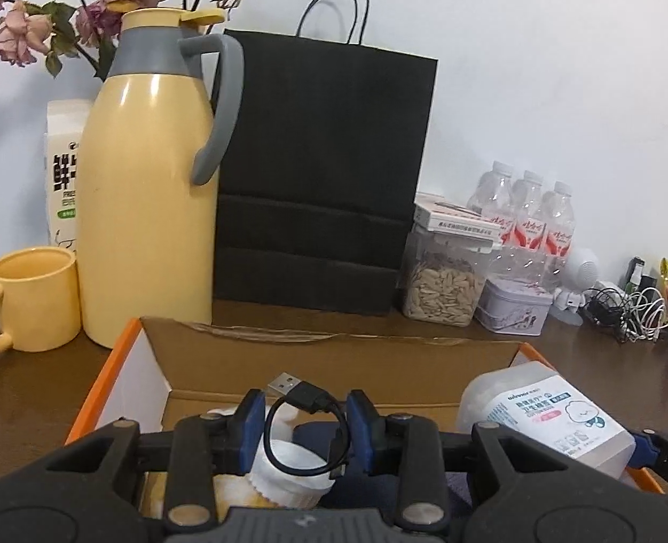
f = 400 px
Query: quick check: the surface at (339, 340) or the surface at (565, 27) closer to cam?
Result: the surface at (339, 340)
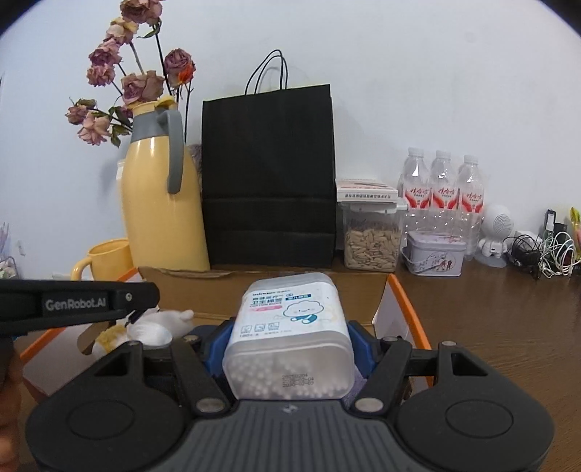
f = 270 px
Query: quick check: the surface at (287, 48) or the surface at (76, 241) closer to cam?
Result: the surface at (287, 48)
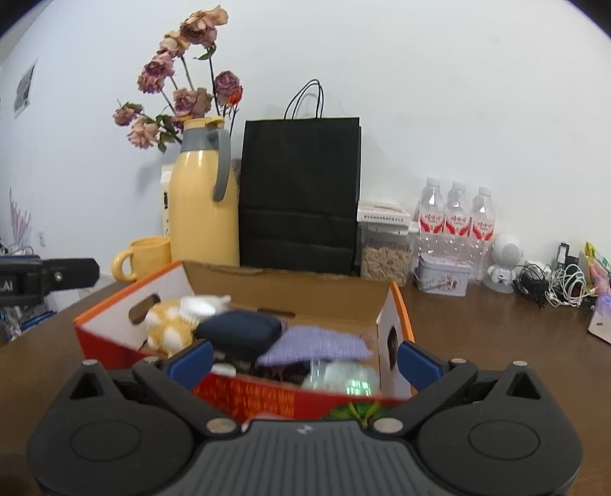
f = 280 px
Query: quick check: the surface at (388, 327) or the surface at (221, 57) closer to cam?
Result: the surface at (388, 327)
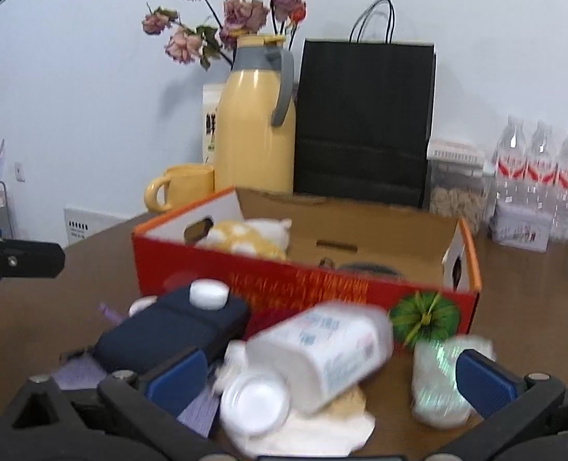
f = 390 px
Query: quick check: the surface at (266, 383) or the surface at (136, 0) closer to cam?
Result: the surface at (266, 383)
